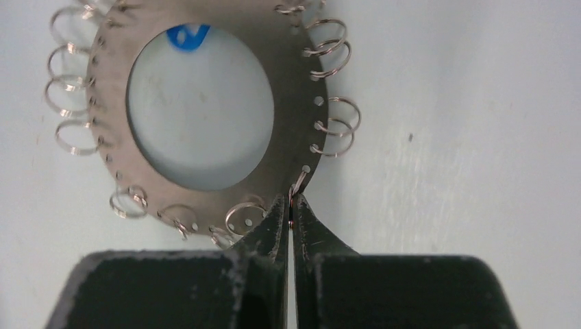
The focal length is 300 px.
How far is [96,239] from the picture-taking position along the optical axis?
19.4cm

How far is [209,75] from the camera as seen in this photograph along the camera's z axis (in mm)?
158

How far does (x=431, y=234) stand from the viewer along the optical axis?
0.16 m

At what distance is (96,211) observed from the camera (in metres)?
0.19

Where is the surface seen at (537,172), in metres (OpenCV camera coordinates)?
(0.122, 0.003, 0.145)

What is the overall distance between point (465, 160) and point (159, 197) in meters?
0.17

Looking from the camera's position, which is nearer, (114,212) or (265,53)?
(265,53)

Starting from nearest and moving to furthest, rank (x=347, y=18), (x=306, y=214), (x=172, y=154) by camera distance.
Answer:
1. (x=306, y=214)
2. (x=347, y=18)
3. (x=172, y=154)

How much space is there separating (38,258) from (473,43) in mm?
298

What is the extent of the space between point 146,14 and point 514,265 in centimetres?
23.6

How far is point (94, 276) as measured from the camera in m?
0.03

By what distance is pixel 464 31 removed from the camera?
13.6 cm

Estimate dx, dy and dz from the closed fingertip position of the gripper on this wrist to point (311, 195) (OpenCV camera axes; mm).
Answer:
(11, -1, 15)

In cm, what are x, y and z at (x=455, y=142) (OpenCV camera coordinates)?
(8.2, -1.2, 14.8)

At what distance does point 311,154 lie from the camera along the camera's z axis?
0.15 m

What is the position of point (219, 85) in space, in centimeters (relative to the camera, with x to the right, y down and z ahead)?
(-3.9, -4.3, 15.8)

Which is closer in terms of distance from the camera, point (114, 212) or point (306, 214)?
point (306, 214)

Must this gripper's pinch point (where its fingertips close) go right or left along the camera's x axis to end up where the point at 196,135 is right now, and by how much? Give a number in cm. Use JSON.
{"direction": "left", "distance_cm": 5.4}

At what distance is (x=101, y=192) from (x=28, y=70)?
0.08m

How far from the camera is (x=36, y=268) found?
207 millimetres

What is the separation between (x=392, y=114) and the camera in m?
0.15

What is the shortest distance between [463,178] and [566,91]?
0.192 ft

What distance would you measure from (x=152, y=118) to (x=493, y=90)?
17.9 centimetres

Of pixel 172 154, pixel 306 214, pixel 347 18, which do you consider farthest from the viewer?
pixel 172 154

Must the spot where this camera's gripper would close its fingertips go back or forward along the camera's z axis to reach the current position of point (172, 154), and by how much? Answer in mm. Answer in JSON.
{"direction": "forward", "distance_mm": 22}

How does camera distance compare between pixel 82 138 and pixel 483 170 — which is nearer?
pixel 483 170

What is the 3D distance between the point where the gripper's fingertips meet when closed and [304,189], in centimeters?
1.3
